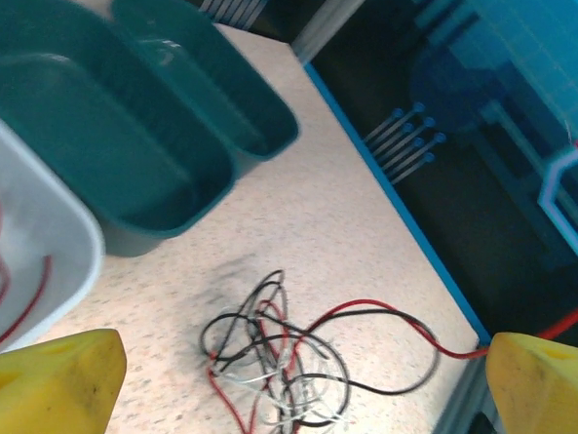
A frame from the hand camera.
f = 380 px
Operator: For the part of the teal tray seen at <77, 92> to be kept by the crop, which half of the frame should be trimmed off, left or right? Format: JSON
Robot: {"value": "right"}
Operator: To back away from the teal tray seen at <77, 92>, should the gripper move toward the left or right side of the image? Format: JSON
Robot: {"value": "right"}
